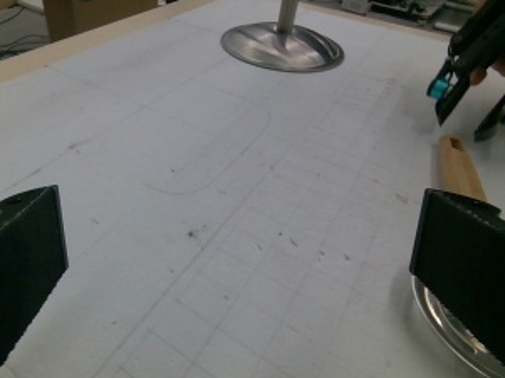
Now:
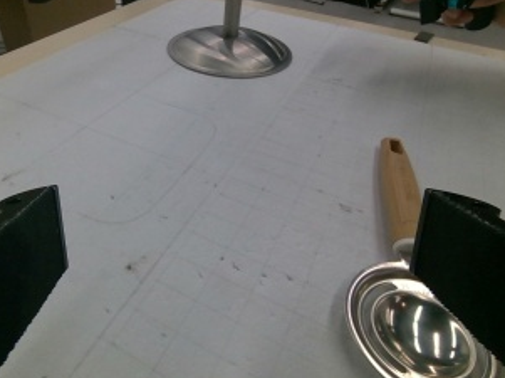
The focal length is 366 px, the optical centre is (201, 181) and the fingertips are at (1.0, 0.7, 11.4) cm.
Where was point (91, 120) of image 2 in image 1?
[150, 100]
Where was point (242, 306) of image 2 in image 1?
[301, 279]
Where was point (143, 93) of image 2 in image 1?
[198, 80]
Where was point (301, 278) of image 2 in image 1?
[358, 258]
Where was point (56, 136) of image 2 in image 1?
[117, 113]
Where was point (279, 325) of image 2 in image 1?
[338, 299]
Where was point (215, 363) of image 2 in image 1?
[276, 327]
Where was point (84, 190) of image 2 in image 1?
[146, 163]
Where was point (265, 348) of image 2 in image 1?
[325, 319]
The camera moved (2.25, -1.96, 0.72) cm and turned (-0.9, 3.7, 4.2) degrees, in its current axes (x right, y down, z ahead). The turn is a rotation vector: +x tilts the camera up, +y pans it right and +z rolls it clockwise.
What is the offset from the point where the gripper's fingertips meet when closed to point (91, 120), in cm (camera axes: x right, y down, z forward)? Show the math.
Match in image 1: (150, 100)
Lens distortion: small
Corrected for the turn = (150, 100) rotated by (0.9, -3.7, -4.2) degrees = (119, 98)
Disparity in x = 119 - 91 = 28 px
Pixels from centre = 119 - 201 = -82 px
Depth = (focal length × move right - pixels from centre × move ahead) / disparity = (366 × 2.25 - (-82) × 0.72) / 28 = (823.5 - (-59.04)) / 28 = 882.54 / 28 = 31.5 cm
Right of the camera = (x - centre x) × depth / focal length = (91 - 201) × 31.5 / 366 = -9.5 cm
Down from the camera = (y - centre y) × depth / focal length = (120 - 181) × 31.5 / 366 = -5.2 cm
Offset = (right, down, depth) - fingertips = (-9.5, -5.2, 31.5) - (1.0, 0.7, 11.4) = (-10.5, -5.9, 20.1) cm
Between the fingers? no
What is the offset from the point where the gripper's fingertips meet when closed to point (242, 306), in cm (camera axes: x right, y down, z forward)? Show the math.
Match in image 1: (301, 279)
Lens distortion: small
Corrected for the turn = (301, 279) rotated by (0.9, -3.7, -4.2) degrees = (282, 265)
Disparity in y = 265 - 306 = -41 px
Pixels from centre = 265 - 181 = 84 px
Depth = (focal length × move down - pixels from centre × move ahead) / disparity = (366 × (-1.96) - 84 × 0.72) / (-41) = (-717.36 - 60.48) / (-41) = -777.84 / (-41) = 19.0 cm
Right of the camera = (x - centre x) × depth / focal length = (242 - 201) × 19.0 / 366 = 2.1 cm
Down from the camera = (y - centre y) × depth / focal length = (306 - 181) × 19.0 / 366 = 6.5 cm
Offset = (right, down, depth) - fingertips = (2.1, 6.5, 19.0) - (1.0, 0.7, 11.4) = (1.1, 5.8, 7.6) cm
Between the fingers? no
